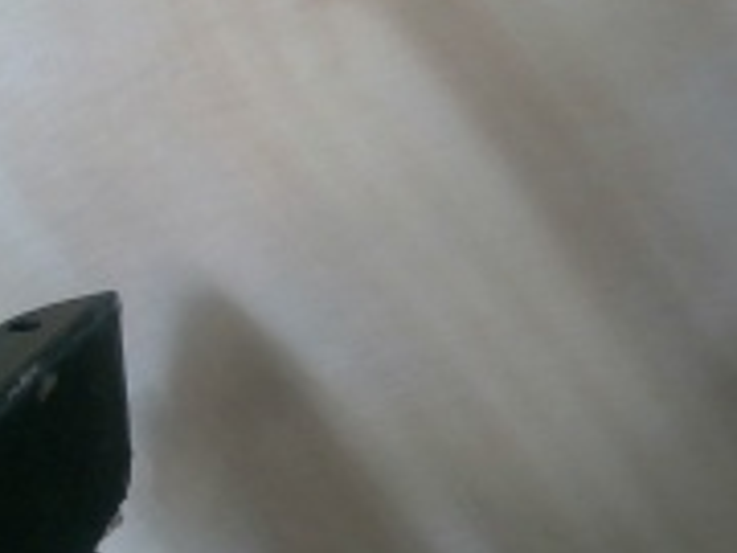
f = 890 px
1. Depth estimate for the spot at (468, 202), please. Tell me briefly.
The spot at (468, 202) lies at roughly 11.0 centimeters from the camera.
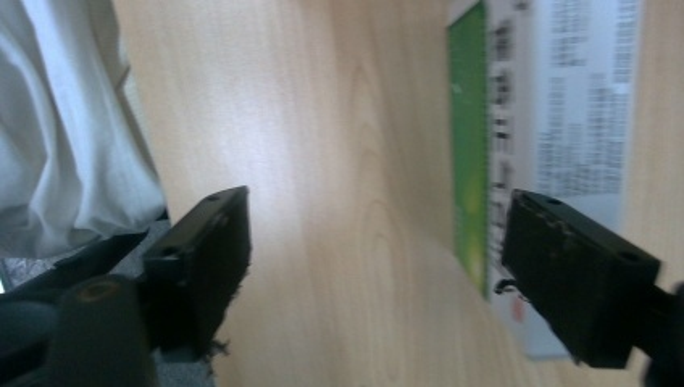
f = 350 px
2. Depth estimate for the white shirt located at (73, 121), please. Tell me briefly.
The white shirt located at (73, 121) lies at roughly 22.2 centimeters from the camera.
